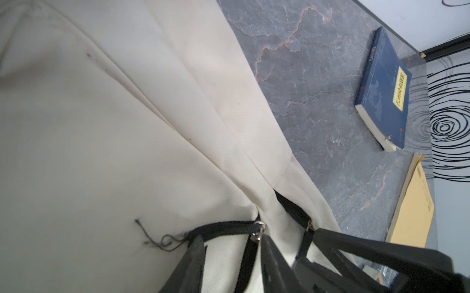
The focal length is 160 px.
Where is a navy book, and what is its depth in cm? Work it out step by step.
Position in the image: (382, 99)
Endpoints: (378, 140), (388, 38)
Size in the image = √((388 − 378)² + (140 − 38)²) = 102 px
True size ≈ 19.5 cm
Depth = focal length × true size ÷ size in the image = 160 × 19.5 ÷ 102 = 30.6 cm
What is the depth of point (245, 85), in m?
0.12
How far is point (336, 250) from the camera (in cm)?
14.2
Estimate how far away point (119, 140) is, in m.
0.08
